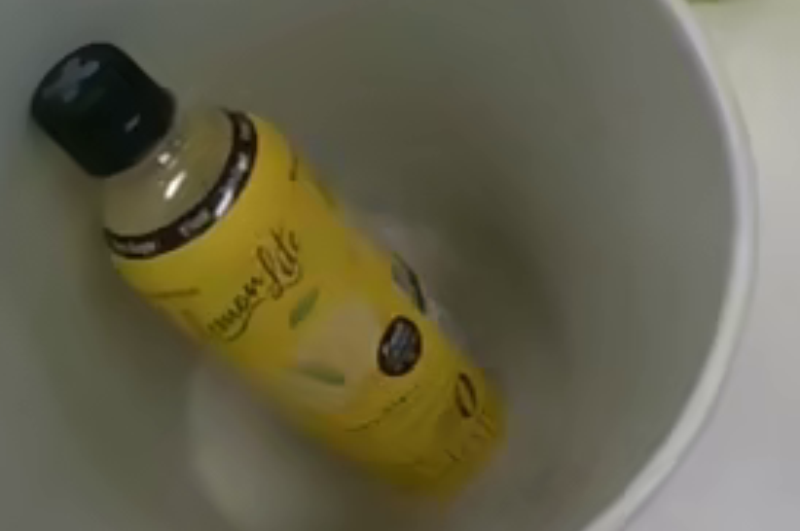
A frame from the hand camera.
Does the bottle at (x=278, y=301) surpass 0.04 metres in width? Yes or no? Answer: yes
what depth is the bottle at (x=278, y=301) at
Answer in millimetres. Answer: 327
